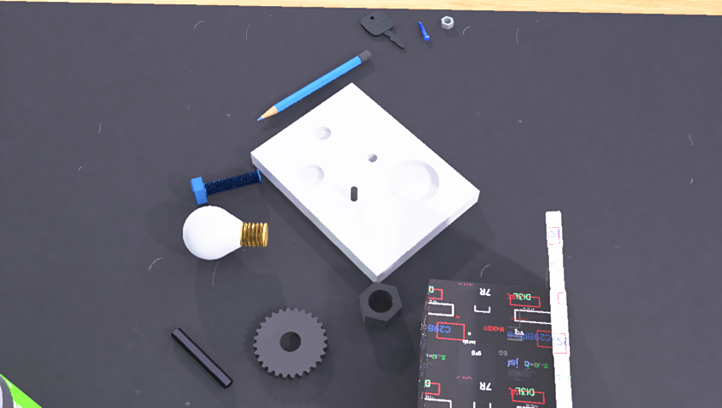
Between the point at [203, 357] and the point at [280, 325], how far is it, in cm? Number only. 5.3
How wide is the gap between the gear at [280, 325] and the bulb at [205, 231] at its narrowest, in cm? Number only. 4.5
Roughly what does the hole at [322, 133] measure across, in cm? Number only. 1.3
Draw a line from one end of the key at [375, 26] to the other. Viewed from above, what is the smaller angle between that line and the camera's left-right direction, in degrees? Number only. 52
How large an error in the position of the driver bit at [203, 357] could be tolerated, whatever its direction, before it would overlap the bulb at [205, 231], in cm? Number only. 4.9
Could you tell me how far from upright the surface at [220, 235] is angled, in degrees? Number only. 44
